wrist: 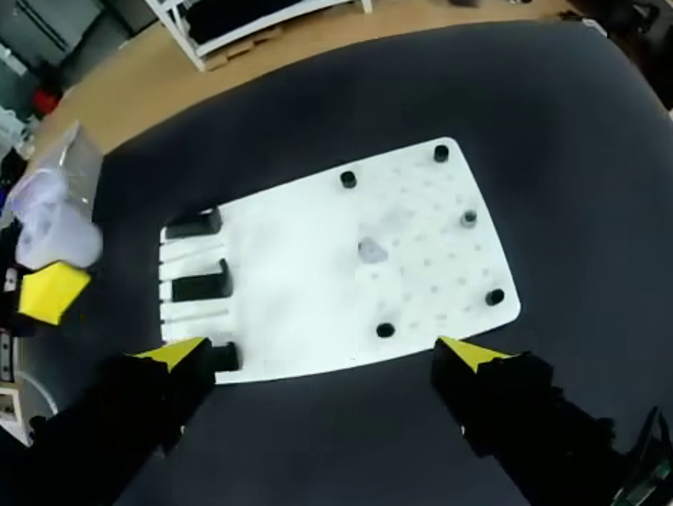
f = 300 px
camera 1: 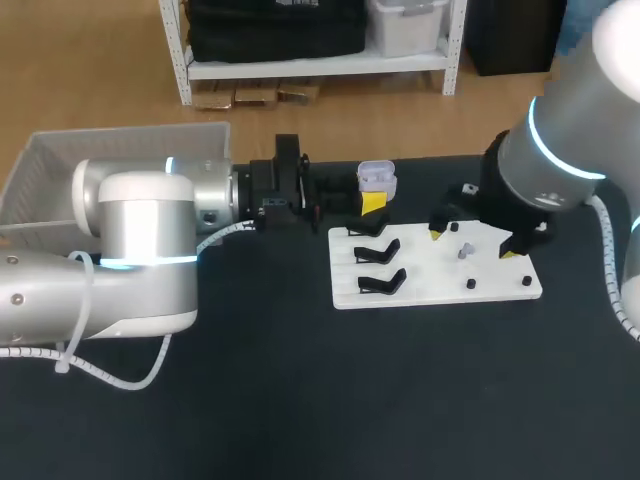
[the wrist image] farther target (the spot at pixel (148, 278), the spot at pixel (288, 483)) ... the spot at pixel (148, 278)
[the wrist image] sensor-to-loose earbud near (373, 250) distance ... 219mm
